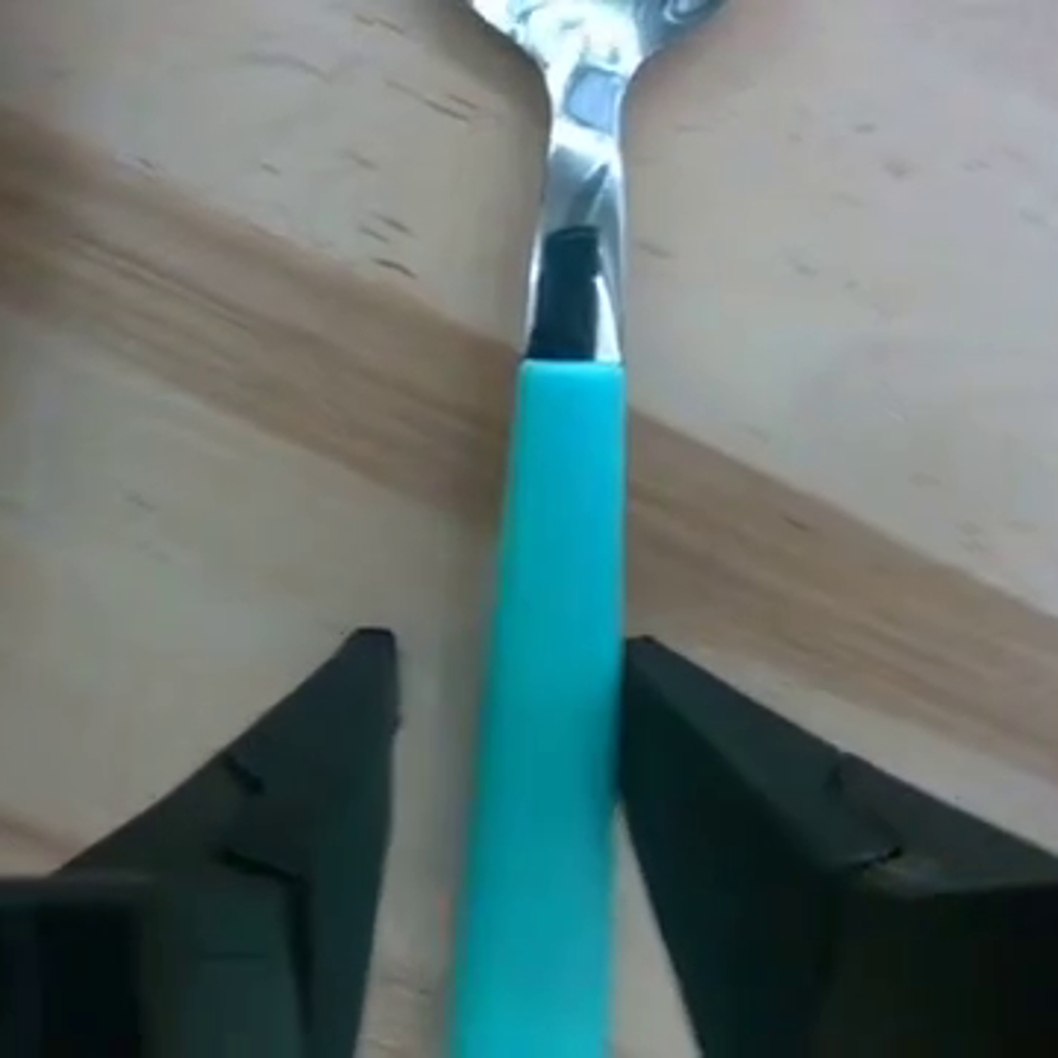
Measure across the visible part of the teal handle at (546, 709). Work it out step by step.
Physical span ≈ 1.3 cm
Edges: (483, 707), (615, 712)
Span in pixels = sqrt((615 - 483)^2 + (712 - 707)^2) = 132 px
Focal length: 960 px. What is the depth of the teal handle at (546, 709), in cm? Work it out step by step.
Depth = focal length * physical span / span in pixels = 960 * 1.3 / 132 = 9.5 cm
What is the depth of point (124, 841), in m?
0.06
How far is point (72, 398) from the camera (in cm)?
10.0
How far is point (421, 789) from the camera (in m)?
0.11
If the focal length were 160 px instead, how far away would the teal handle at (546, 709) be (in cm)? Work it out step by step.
Depth = focal length * physical span / span in pixels = 160 * 1.3 / 132 = 1.6 cm
